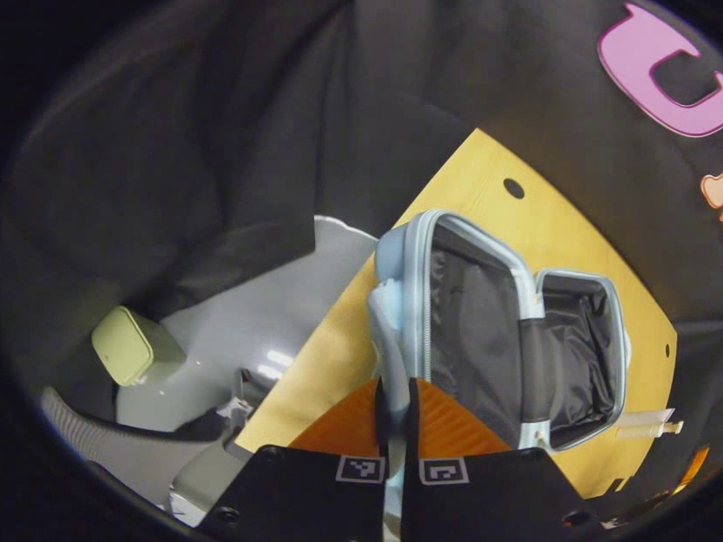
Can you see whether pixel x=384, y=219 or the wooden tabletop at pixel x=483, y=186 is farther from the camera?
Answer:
Pixel x=384, y=219
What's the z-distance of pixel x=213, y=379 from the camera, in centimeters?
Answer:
70.9 cm
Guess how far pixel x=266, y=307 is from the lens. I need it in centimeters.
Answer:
85.3 cm
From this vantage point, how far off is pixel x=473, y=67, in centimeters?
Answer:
38.4 cm
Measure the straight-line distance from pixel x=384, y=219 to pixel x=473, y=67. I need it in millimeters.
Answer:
684 mm
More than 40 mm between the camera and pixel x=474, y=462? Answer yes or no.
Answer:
Yes
